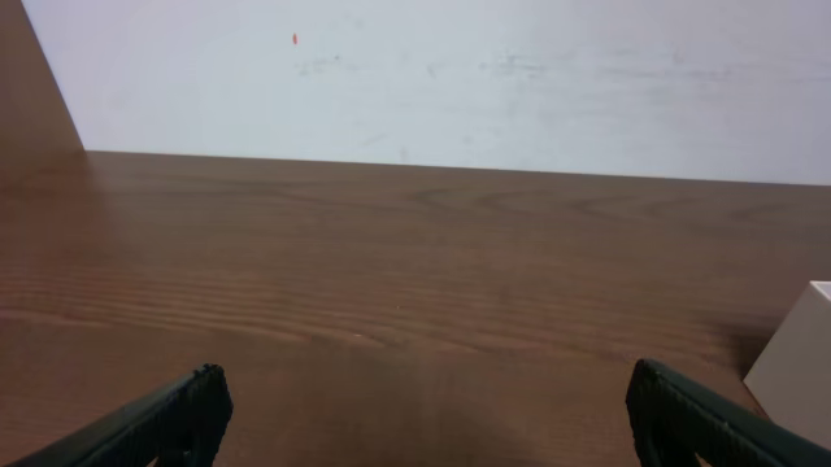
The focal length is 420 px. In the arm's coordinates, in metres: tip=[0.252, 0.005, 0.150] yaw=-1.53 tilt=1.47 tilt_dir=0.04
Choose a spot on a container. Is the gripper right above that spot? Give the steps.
Container: at (793, 367)
Where the gripper would land: below the image
Offset right in the image ~ 0.236 m
Offset up in the image ~ 0.112 m
Image right, in the arm's axes = (cos(yaw), sin(yaw)) = (cos(-1.53), sin(-1.53)) = (0.041, -0.999)
Image up, in the arm's axes = (-sin(yaw), cos(yaw)) = (0.999, 0.041)
Move = offset right * image right + offset up * image up = 0.236 * (0.041, -0.999) + 0.112 * (0.999, 0.041) = (0.122, -0.231) m
Goal = tip + move = (0.252, 0.005) + (0.122, -0.231) = (0.374, -0.226) m
Distance to move = sqrt(0.122**2 + (-0.231)**2) = 0.261 m
Lined up (within 0.02 m)? 0.261 >= 0.02, so no
